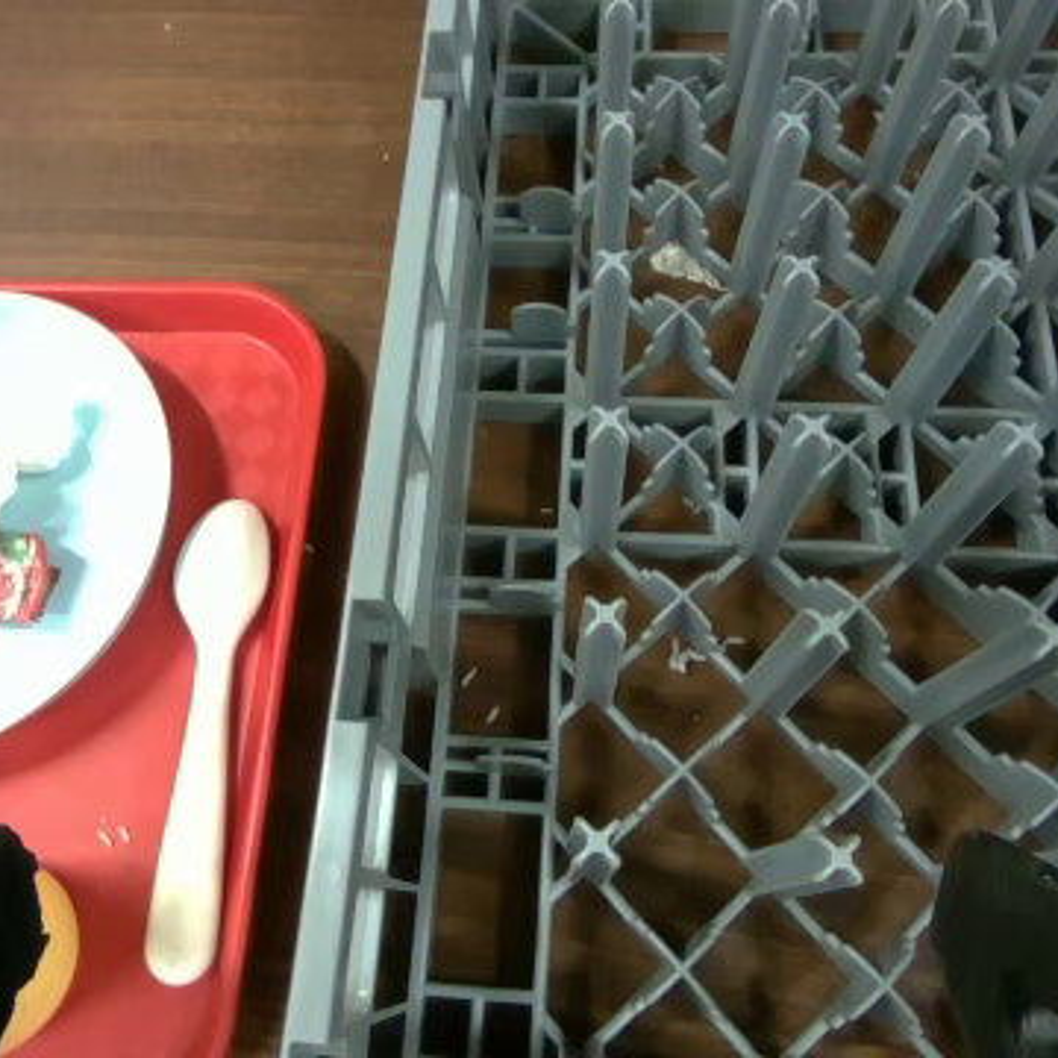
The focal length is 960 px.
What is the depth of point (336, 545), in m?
0.342
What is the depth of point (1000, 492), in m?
0.257
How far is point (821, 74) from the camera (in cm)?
39.9
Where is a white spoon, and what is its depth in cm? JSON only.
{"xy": [221, 574], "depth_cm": 32.8}
